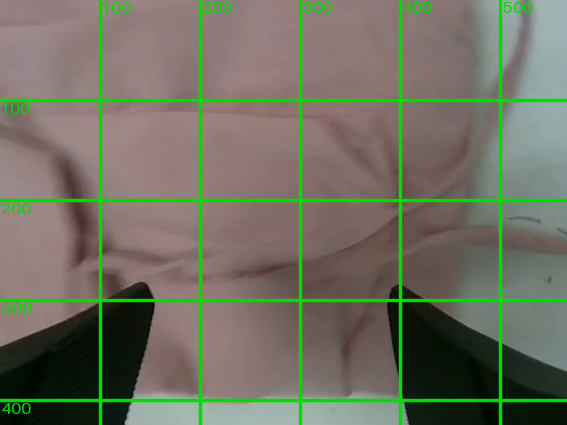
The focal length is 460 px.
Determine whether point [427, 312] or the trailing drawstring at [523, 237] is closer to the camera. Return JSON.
{"estimate": "point [427, 312]"}
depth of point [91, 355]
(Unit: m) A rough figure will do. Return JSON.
{"estimate_m": 0.10}
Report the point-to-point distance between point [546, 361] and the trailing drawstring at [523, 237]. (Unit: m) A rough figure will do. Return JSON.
{"estimate_m": 0.08}
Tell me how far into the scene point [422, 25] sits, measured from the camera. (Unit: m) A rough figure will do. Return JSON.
{"estimate_m": 0.21}
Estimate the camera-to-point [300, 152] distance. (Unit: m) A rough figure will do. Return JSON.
{"estimate_m": 0.23}
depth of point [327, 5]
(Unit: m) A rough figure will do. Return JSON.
{"estimate_m": 0.22}
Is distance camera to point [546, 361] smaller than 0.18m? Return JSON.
{"estimate": false}
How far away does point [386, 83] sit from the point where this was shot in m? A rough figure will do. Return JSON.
{"estimate_m": 0.23}
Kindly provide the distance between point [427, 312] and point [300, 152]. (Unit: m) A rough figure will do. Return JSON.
{"estimate_m": 0.13}
